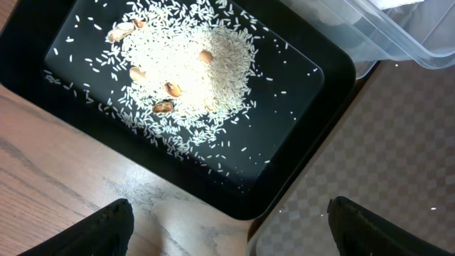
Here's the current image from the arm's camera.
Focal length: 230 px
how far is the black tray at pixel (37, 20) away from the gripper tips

227 millimeters

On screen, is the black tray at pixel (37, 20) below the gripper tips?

no

